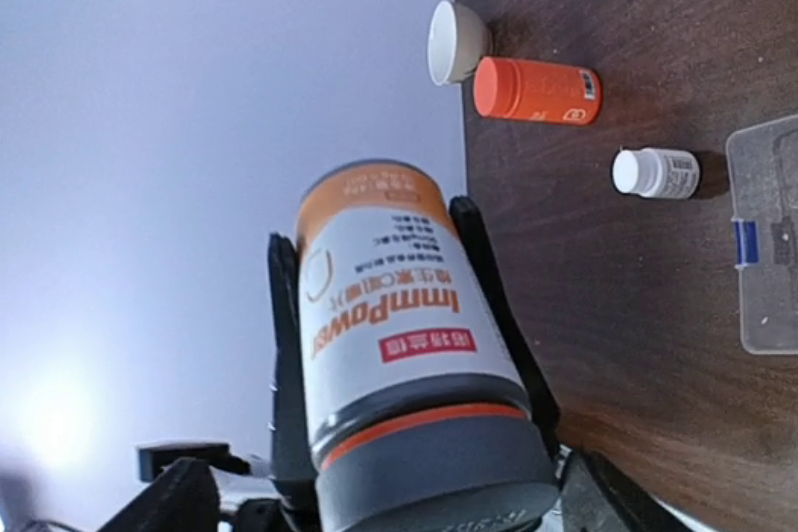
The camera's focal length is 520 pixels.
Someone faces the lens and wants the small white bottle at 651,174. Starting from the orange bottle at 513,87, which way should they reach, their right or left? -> left
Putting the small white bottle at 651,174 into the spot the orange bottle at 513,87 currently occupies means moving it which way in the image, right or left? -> left
